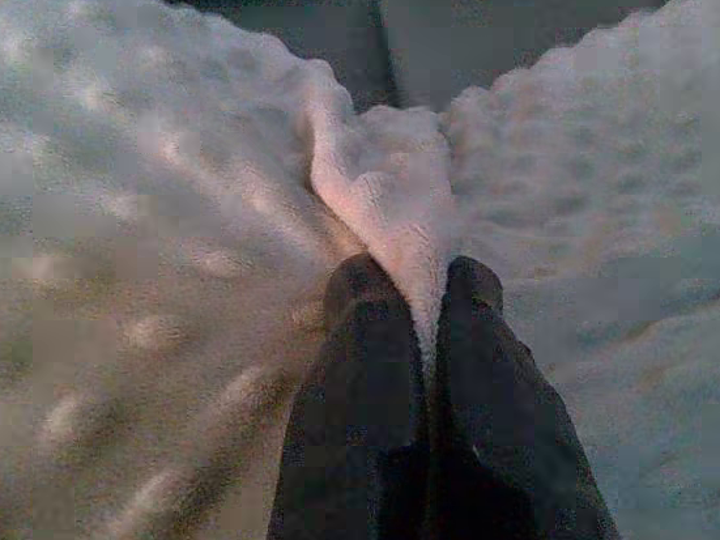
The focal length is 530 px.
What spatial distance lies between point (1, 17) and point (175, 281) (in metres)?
0.067

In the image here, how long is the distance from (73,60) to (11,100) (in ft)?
0.051

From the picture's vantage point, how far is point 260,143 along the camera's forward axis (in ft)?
0.383

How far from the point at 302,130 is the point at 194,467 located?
0.082 meters

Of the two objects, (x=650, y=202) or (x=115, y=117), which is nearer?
(x=115, y=117)

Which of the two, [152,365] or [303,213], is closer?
[152,365]

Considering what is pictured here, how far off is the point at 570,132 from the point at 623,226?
3.8 centimetres

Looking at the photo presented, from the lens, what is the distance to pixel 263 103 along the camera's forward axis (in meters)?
0.132

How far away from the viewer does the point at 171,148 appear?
105 millimetres

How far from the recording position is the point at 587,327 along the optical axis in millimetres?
112

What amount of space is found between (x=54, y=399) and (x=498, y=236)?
97mm

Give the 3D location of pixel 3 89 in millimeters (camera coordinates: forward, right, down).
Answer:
(99, -67, -34)

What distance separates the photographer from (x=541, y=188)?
14.1 centimetres

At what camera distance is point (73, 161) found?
0.313 feet

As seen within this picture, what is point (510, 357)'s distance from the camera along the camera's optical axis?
0.068 meters

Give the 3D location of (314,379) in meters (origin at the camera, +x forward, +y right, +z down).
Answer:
(0.067, -0.006, 0.014)

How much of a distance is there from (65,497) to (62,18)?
9.3 centimetres

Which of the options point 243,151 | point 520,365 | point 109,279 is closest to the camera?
point 520,365

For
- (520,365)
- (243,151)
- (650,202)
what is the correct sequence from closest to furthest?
(520,365)
(243,151)
(650,202)

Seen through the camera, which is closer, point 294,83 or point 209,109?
point 209,109

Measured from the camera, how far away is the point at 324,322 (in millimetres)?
86

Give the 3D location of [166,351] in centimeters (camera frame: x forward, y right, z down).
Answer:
(8.5, -3.1, 1.3)

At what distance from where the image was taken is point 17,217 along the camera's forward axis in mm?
88
